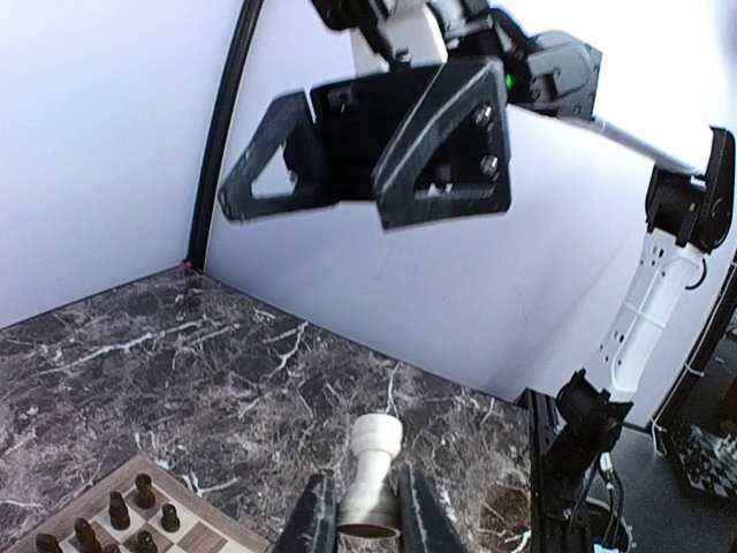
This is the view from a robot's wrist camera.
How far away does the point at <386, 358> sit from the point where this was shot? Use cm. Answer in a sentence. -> The camera sees the point at <386, 358> at a depth of 64.6 centimeters.
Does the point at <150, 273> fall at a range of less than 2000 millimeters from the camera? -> Yes.
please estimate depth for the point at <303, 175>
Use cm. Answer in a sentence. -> The camera is separated from the point at <303, 175> by 19.9 centimeters.
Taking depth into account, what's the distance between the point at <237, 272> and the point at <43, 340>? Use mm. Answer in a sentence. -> The distance of the point at <237, 272> from the point at <43, 340> is about 450 millimeters.
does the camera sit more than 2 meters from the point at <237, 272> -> No.
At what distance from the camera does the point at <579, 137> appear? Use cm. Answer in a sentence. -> The camera is separated from the point at <579, 137> by 54.1 centimeters.
